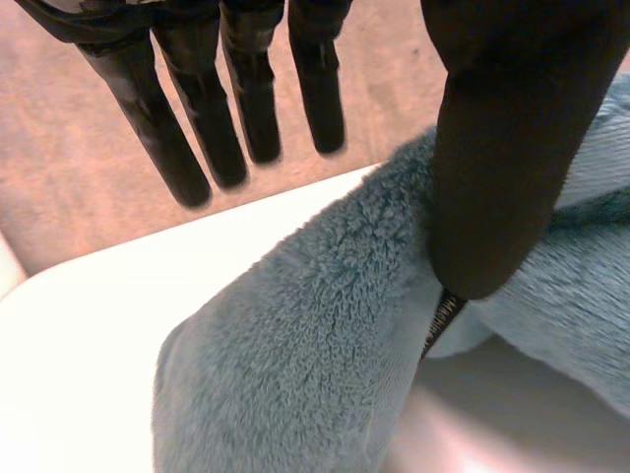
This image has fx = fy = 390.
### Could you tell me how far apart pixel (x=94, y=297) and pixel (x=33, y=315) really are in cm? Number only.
6.6

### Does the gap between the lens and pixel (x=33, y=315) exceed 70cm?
no

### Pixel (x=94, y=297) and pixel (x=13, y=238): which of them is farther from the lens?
pixel (x=13, y=238)

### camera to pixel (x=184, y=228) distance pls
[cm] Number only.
58.0

